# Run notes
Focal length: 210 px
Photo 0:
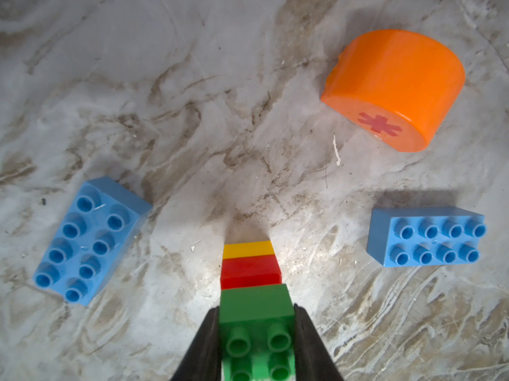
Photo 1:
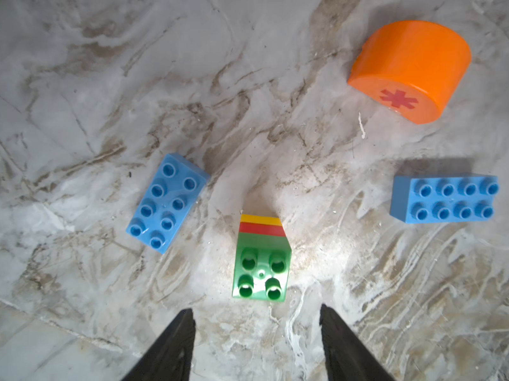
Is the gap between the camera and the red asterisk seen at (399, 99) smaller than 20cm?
yes
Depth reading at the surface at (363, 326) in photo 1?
19.5cm
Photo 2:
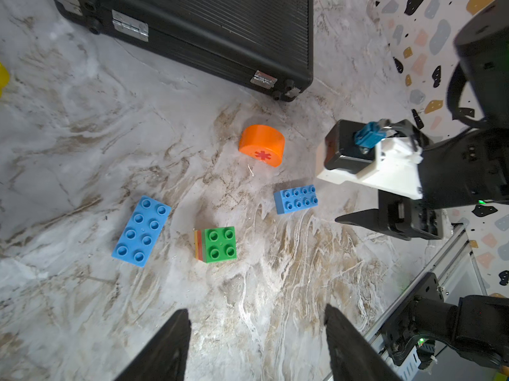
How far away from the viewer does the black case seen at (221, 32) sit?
25.1cm
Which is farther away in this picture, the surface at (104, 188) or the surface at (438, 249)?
the surface at (438, 249)
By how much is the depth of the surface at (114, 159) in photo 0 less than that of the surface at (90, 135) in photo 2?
10.5cm
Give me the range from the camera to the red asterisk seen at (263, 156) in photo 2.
30.8cm
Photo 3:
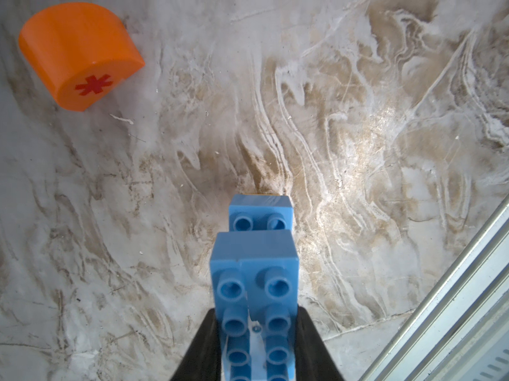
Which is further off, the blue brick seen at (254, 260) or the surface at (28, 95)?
the surface at (28, 95)
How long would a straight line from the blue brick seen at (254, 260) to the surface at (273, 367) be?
4.5cm
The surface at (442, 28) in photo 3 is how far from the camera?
14.6cm
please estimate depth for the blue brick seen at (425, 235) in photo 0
12.7cm
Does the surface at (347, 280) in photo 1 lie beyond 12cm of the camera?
yes
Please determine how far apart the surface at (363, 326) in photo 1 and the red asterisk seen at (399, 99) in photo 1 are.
18.4cm
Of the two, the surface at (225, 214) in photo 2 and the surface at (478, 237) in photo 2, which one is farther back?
the surface at (478, 237) in photo 2
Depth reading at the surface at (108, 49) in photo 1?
15.1cm
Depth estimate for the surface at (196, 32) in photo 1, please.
15.0cm
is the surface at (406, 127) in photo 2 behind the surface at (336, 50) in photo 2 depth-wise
no
